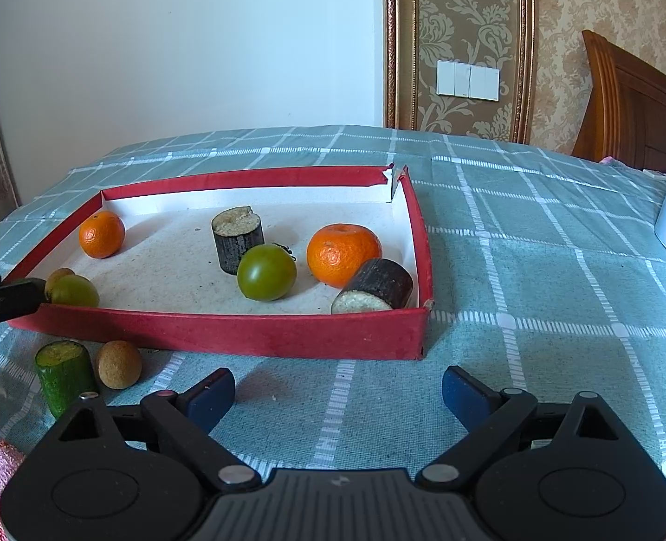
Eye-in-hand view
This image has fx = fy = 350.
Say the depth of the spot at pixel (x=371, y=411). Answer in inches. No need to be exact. Approx. 6 inches.
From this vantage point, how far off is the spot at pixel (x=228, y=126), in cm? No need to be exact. Approx. 84 centimeters.
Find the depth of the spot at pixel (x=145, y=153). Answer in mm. Approx. 579 millimeters.
